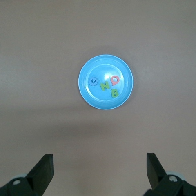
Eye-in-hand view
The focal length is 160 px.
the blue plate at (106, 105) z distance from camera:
58 cm
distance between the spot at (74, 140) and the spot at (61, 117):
10 cm
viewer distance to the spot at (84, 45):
59 cm
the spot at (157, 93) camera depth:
57 cm
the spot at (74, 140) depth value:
62 cm
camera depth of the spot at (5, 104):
64 cm
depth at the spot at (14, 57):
62 cm
